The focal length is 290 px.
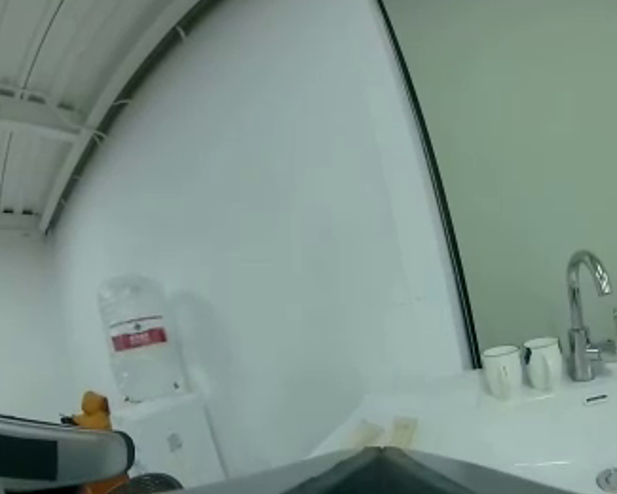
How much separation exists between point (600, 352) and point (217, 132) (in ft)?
4.52

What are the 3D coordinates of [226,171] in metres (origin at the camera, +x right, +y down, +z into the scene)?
(-0.301, -0.276, 1.093)

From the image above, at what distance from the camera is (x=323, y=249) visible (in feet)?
2.63

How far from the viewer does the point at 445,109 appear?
0.80 metres

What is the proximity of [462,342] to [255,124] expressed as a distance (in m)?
0.96

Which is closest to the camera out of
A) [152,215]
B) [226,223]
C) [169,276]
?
[226,223]

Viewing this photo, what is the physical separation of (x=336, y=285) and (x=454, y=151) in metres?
0.52

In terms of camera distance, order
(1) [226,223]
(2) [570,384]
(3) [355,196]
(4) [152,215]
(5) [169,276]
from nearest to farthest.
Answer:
(2) [570,384] → (3) [355,196] → (1) [226,223] → (5) [169,276] → (4) [152,215]

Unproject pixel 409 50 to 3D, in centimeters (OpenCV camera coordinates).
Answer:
(30.6, -70.2, 90.0)

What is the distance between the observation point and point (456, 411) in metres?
0.46

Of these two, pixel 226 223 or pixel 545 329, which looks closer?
pixel 545 329

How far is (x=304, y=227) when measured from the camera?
0.85 m

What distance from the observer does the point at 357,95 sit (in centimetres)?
79.8

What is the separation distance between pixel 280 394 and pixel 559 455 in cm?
78.5

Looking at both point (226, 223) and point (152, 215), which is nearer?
point (226, 223)

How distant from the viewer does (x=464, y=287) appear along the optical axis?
2.293 ft

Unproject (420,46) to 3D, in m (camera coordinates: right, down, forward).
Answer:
(0.339, -0.711, 0.877)

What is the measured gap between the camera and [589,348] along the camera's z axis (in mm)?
344

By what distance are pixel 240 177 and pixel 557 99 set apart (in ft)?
3.37

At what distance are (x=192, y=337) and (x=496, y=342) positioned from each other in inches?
43.99

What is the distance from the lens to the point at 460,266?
714 millimetres

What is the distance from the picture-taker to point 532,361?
1.293 ft

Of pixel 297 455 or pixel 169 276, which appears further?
pixel 169 276
